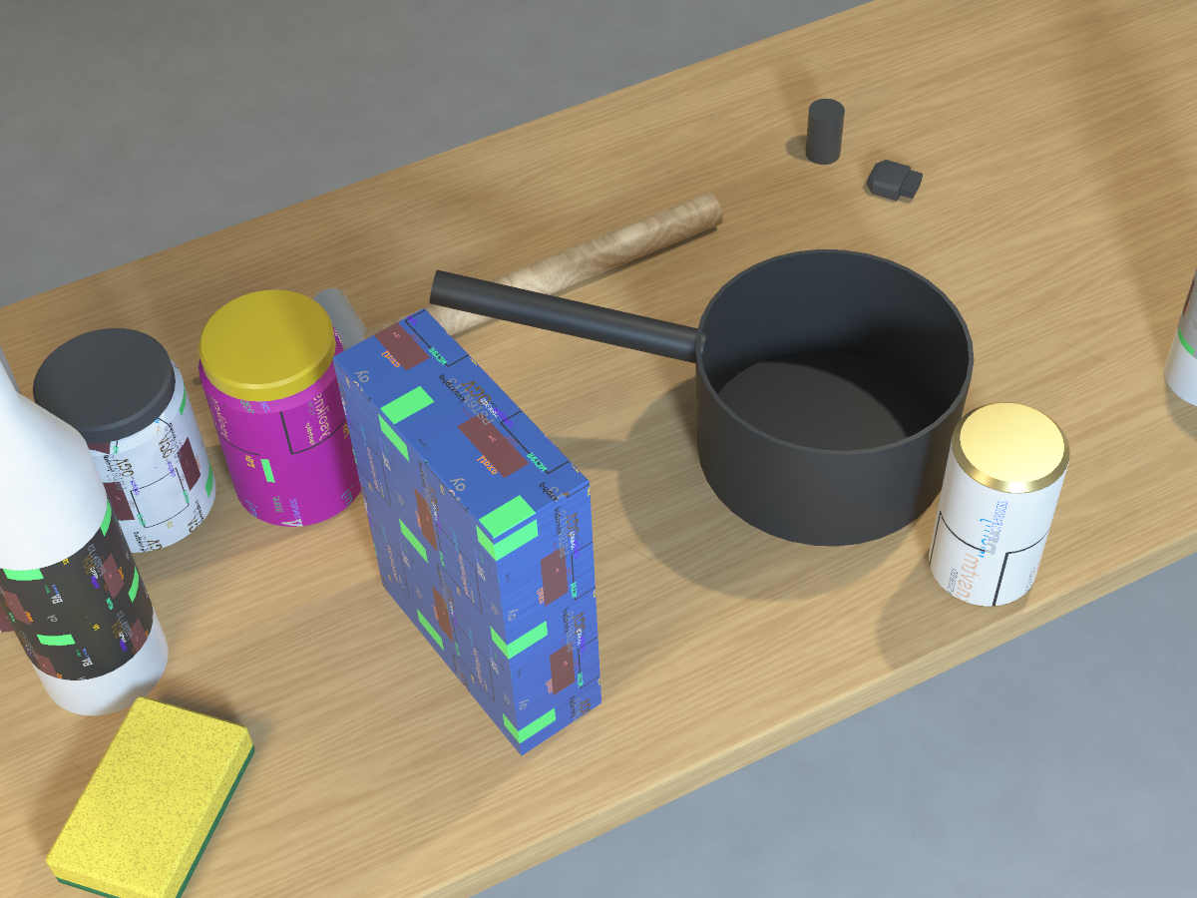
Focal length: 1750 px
Prompt: As seen in the photo, which lies farther from the camera: the pot at pixel (797,383) or the can at pixel (997,503)?
Response: pot

Prompt: So how far is point (601,250) from the can at pixel (997,503) (metres)? Leave out the unit.
Response: 0.376

Prompt: farther from camera: the box at pixel (476,527) than the cylinder at pixel (824,131)? Return a boolean.
Response: false

